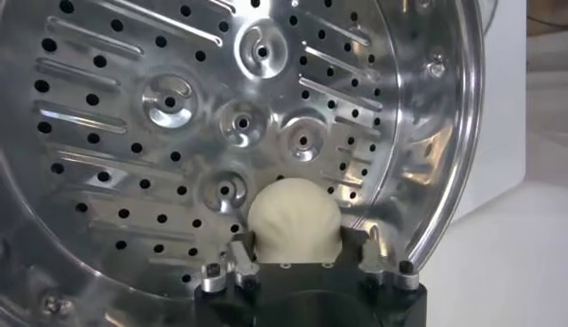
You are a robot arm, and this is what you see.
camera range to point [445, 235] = 0.533 m
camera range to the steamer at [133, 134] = 0.191 m
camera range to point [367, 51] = 0.241 m
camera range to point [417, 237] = 0.230 m
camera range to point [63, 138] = 0.177 m
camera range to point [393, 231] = 0.262 m
